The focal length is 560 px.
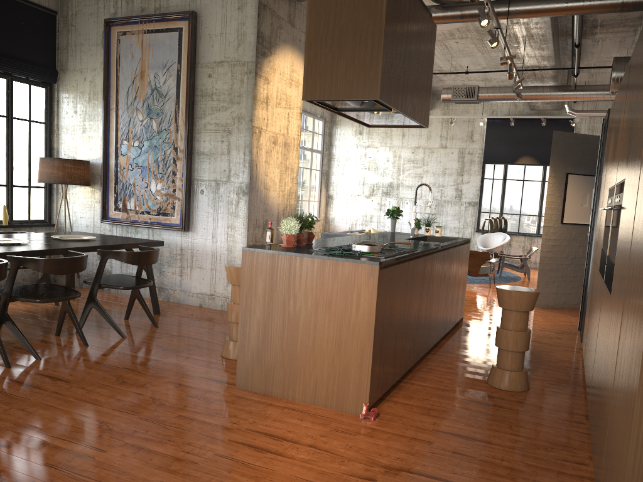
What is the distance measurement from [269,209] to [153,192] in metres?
1.76

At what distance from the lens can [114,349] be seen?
587 centimetres

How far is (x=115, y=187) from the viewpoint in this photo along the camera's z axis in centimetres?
868

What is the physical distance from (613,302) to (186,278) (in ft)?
20.1

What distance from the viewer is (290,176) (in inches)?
349

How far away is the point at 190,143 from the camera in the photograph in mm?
8036

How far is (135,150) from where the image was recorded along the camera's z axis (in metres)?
8.47

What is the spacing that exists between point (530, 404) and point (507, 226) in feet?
40.6

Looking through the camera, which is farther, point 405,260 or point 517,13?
point 517,13

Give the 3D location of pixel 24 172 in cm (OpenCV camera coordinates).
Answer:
(-469, -136, 880)

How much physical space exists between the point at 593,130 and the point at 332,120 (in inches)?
320

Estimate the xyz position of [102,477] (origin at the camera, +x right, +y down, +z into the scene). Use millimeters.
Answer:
(-1300, 1298, 3298)

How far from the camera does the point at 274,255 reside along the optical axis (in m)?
4.69

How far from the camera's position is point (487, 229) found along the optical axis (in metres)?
17.4

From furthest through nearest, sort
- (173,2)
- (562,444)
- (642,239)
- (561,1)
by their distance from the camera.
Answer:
(173,2) > (561,1) > (562,444) > (642,239)

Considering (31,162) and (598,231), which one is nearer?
(598,231)

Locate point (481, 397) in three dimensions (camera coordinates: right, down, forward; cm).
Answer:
(146, 127, 510)

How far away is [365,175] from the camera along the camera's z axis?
1878 centimetres

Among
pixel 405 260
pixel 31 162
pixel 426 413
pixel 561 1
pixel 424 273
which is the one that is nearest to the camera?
pixel 426 413

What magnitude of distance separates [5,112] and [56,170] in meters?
1.24

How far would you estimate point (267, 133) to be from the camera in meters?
8.07

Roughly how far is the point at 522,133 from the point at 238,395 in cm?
1450
